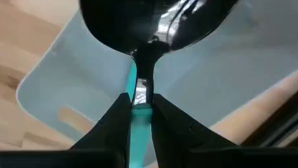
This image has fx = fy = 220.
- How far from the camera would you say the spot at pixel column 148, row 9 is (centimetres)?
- The depth is 9.0 centimetres.
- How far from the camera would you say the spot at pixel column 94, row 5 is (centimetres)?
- The depth is 8.8 centimetres.
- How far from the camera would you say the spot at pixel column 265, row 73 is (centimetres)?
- The depth is 16.5 centimetres.
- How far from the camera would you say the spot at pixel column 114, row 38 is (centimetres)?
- The depth is 9.5 centimetres.
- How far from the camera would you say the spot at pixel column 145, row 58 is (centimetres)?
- The depth is 9.9 centimetres.
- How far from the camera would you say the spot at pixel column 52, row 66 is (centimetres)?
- The depth is 24.0 centimetres.
